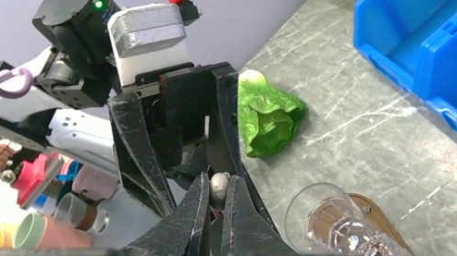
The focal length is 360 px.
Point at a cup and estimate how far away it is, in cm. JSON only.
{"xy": [39, 232], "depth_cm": 83.3}
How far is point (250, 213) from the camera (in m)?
0.101
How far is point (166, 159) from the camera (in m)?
0.312
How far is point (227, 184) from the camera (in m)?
0.131
